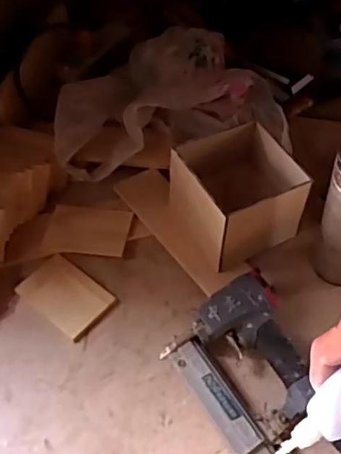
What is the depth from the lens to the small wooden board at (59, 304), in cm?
69.0
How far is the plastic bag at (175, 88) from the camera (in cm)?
83.9
